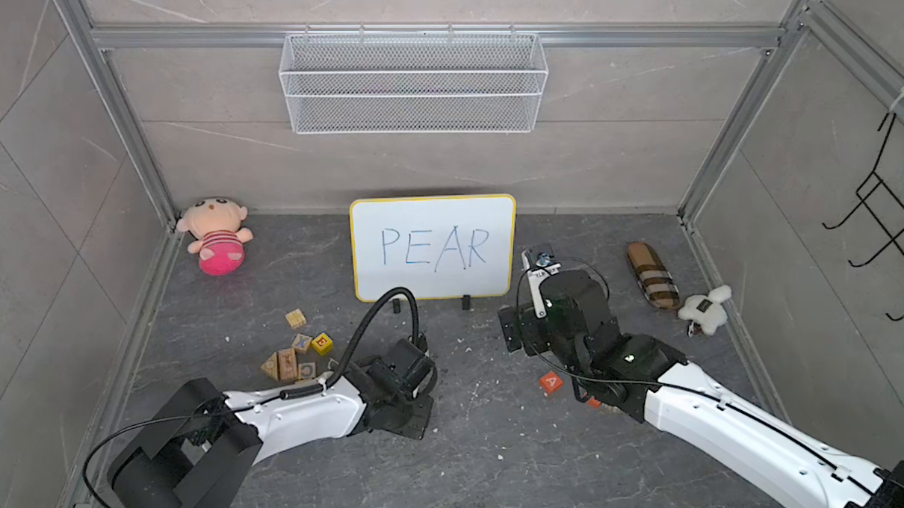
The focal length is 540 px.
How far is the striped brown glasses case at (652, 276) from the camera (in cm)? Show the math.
Physical size ≈ 16.7 cm
Edges: (631, 242), (672, 311)
Size in the image = √((672 − 631)² + (311 − 242)²) = 80 px
Depth = focal length × physical size / size in the image = 540 × 16.7 / 80 = 112.7 cm
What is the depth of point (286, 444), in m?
0.55
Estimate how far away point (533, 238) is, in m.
1.19
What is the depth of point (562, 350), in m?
0.65
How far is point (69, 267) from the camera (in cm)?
91.5
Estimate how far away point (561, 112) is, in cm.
106.6
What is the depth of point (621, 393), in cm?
56.6
